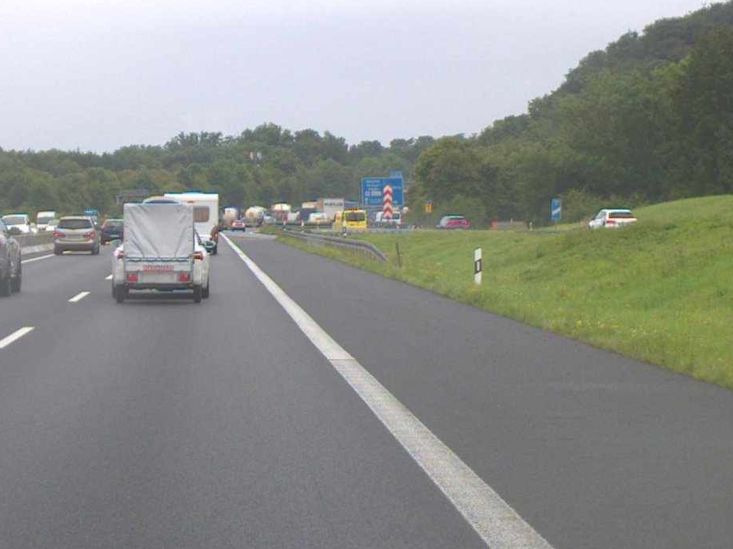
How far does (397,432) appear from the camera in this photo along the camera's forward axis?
62.6 ft

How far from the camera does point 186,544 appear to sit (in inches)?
486

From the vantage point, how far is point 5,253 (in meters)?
51.2

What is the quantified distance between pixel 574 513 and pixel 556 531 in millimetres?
566

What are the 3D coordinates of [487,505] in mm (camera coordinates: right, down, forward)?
(631, 1200, 14295)

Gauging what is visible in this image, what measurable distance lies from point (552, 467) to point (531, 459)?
1.80 ft

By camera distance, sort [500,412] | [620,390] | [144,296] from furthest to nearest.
1. [144,296]
2. [620,390]
3. [500,412]

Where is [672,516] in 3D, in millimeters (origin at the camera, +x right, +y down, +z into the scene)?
(1548, 1218, 13903)

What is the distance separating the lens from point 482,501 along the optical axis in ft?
47.2

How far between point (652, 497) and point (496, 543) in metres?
2.68

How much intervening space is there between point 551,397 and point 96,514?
31.1 ft

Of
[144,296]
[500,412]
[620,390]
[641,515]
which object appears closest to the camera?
[641,515]

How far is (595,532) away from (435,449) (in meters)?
4.47

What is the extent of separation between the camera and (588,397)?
74.8 ft

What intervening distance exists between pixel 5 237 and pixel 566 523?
38.6 meters

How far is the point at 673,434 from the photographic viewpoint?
62.4ft

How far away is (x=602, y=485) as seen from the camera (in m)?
15.2

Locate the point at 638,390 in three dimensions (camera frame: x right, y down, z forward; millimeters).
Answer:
(2389, 1009, 24035)

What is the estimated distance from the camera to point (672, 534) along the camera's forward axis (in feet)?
43.2

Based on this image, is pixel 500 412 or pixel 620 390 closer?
pixel 500 412

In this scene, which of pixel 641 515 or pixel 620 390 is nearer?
pixel 641 515

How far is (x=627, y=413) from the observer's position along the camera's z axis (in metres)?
20.9
